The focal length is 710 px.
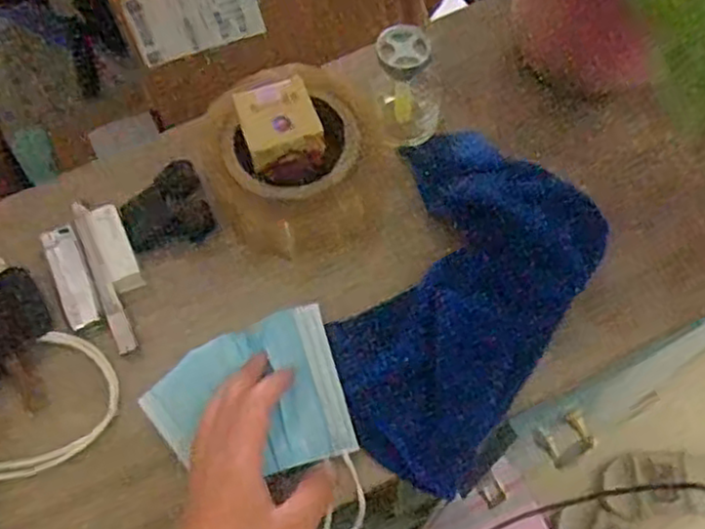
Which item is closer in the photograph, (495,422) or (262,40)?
(495,422)

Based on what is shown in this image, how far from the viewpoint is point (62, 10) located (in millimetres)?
1061

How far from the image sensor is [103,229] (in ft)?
1.583

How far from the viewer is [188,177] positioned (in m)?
0.498

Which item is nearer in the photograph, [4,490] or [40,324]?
[4,490]

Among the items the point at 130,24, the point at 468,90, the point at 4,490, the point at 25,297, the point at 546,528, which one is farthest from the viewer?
the point at 546,528

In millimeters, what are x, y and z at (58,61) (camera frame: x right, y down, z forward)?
(-444, -307, 1074)

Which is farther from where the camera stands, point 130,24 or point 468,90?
point 468,90

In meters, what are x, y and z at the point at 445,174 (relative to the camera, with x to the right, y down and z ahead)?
(0.063, -0.061, 0.481)

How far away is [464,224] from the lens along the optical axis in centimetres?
47.3

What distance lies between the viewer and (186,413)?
1.425ft

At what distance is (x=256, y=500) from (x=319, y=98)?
263 mm

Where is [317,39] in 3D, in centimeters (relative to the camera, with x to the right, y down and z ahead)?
(-3.7, -23.9, 75.6)

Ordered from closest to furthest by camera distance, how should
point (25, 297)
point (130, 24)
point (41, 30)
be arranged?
point (25, 297)
point (130, 24)
point (41, 30)

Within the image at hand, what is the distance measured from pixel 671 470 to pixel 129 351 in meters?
1.112

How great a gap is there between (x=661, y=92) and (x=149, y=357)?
42.3 centimetres

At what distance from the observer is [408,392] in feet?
1.461

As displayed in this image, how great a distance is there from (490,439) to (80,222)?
314 millimetres

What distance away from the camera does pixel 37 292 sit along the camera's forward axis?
48.0cm

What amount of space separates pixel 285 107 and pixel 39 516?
0.292m

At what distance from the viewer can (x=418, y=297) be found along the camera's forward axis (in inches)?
18.10

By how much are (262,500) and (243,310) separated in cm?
15.1

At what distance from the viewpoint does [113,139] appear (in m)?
1.028
